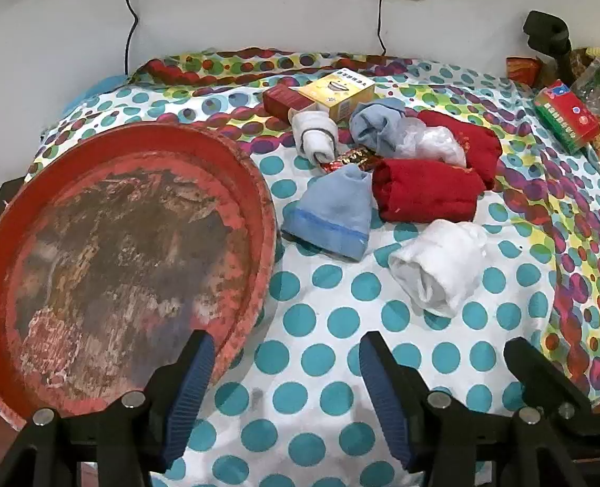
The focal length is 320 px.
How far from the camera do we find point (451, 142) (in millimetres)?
253

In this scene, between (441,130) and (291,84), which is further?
(291,84)

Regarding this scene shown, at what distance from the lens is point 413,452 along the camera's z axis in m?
0.063

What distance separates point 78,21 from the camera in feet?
1.050

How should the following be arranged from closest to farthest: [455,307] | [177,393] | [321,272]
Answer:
[177,393] < [455,307] < [321,272]

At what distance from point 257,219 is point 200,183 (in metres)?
0.086

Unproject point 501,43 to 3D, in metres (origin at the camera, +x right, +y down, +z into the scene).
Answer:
(0.352, -0.346, 0.395)

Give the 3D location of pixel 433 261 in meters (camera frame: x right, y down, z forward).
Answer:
(0.092, 0.012, 0.209)

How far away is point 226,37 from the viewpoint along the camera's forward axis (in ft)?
1.327

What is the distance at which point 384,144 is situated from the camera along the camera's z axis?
299 mm

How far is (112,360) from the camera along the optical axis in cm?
21.3

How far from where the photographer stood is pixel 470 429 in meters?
0.061

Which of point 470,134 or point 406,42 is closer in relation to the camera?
point 470,134

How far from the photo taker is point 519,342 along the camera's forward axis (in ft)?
0.373

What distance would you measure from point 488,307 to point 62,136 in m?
0.538

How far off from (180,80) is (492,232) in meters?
0.458

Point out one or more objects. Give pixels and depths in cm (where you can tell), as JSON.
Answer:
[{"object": "clear plastic bag", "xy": [436, 145]}, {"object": "polka-dot cloth", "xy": [318, 360], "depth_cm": 21.8}, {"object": "white roll", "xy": [441, 266], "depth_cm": 20.7}, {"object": "candy wrapper", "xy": [352, 156]}, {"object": "worn red round tray", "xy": [118, 182], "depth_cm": 31.6}, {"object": "red box", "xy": [286, 100], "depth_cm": 33.7}]

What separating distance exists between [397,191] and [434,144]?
6.3cm
